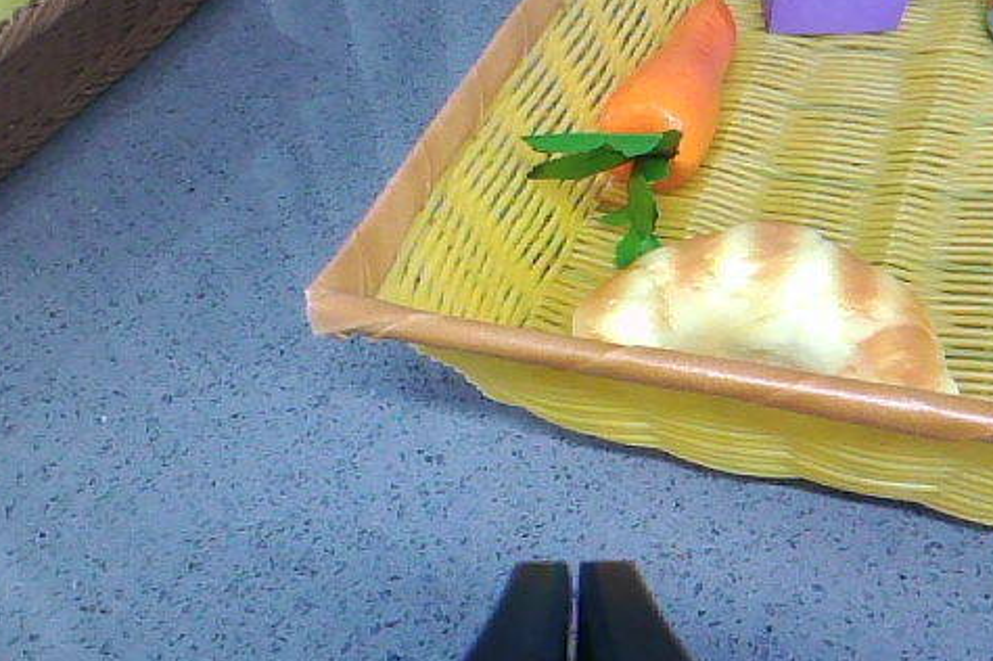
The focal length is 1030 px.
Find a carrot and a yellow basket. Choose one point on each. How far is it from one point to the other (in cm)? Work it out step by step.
Carrot: pixel (674, 90), depth ~ 37.2 cm
Yellow basket: pixel (925, 143), depth ~ 40.6 cm
Difference in the image plane ~ 10.2 cm
Depth difference = 40.6 - 37.2 = 3.4 cm
Distance = sqrt(difference in the image plane**2 + depth difference**2) = sqrt(10.2**2 + 3.4**2) = 10.8 cm
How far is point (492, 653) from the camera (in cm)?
9.0
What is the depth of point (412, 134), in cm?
44.8
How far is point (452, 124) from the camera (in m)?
0.318
